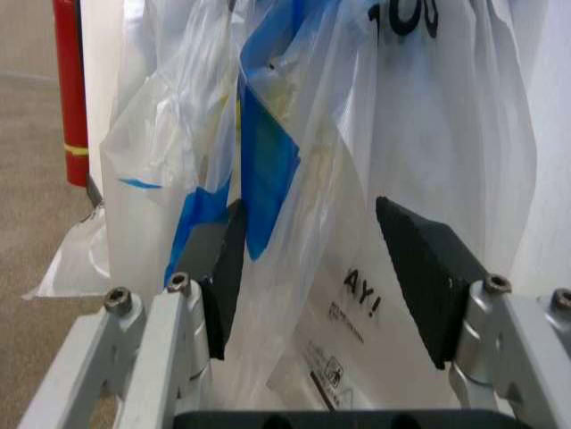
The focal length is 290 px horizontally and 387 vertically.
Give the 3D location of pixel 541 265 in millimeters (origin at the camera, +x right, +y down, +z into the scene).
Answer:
(131, 18, 145)

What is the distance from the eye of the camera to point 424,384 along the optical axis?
0.166 metres

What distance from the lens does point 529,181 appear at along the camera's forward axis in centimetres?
13.8

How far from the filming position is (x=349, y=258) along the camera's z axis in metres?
0.209

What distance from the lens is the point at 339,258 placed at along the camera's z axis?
21.6 centimetres

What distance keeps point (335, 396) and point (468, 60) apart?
18.4cm

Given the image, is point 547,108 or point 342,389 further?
point 342,389

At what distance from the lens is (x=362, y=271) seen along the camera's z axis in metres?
0.200

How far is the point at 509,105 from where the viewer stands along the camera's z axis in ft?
0.442

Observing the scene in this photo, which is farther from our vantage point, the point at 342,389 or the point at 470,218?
the point at 342,389

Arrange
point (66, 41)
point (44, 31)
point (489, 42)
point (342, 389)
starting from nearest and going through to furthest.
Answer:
point (489, 42), point (342, 389), point (66, 41), point (44, 31)

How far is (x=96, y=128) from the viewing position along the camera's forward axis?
2.416ft

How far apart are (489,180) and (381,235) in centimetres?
6.3

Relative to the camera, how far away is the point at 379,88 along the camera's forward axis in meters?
0.181

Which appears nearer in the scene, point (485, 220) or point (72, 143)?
point (485, 220)

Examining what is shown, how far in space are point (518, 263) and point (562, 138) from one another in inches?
1.92

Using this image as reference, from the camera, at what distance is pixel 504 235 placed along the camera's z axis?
0.141 meters

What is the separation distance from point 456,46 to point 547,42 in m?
0.041

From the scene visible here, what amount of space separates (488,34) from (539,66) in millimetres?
30

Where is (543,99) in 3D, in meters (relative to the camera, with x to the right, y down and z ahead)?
(0.126, -0.043, 0.138)

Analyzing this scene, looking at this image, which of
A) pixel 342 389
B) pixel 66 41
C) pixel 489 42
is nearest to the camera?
pixel 489 42

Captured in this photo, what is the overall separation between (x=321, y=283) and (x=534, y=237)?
13.4 centimetres

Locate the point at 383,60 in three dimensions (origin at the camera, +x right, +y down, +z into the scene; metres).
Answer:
(0.062, -0.073, 0.178)
